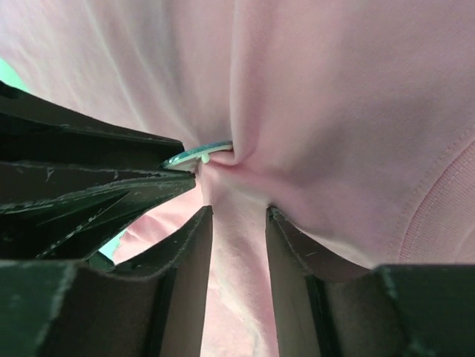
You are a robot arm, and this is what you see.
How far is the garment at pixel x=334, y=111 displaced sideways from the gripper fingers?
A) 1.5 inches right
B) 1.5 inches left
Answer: A
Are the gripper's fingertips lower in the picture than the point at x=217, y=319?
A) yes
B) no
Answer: B
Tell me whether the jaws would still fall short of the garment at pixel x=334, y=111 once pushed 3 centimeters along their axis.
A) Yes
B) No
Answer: B
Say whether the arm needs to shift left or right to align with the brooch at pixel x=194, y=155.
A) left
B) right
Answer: A
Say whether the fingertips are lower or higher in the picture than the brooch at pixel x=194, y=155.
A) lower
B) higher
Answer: A
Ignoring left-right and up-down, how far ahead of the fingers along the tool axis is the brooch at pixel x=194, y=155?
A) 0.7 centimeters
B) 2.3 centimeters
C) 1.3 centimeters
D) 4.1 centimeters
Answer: B
